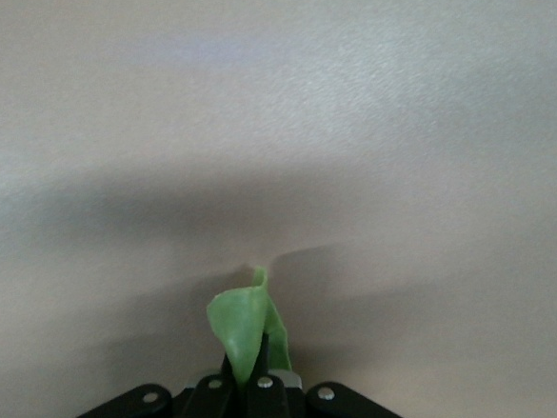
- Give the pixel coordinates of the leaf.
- <246, 329>
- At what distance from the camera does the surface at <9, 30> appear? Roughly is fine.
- about 126 millimetres
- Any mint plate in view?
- no
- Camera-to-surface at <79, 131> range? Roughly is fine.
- about 132 millimetres
